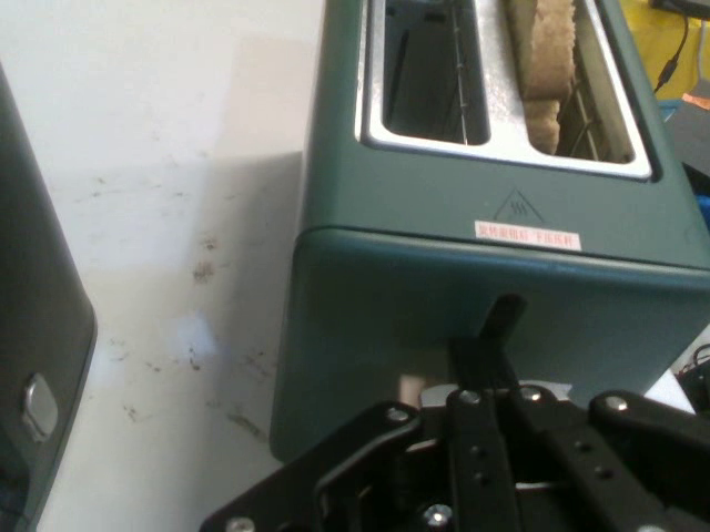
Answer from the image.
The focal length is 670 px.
which one is more distant the spot at pixel <605, 58> or the spot at pixel <164, 294>
A. the spot at pixel <164, 294>
B. the spot at pixel <605, 58>
A.
closer to camera: the spot at pixel <514, 80> or the spot at pixel <483, 321>?
A. the spot at pixel <483, 321>
B. the spot at pixel <514, 80>
A.
Tell me the distance between the camera and the spot at pixel <27, 469>.
A. 24.6 centimetres
B. 7.2 centimetres
C. 13.3 centimetres
A.
Depth estimate for the spot at pixel <404, 355>, please.
A. 42.8 centimetres
B. 85.0 centimetres
C. 21.5 centimetres
C.
Distance, the spot at pixel <514, 80> to the spot at pixel <27, 469>?
A. 11.0 centimetres
B. 22.3 centimetres
B.
Distance of the spot at pixel <534, 324> from the lens?
A. 20.1 centimetres
B. 30.0 centimetres
A.
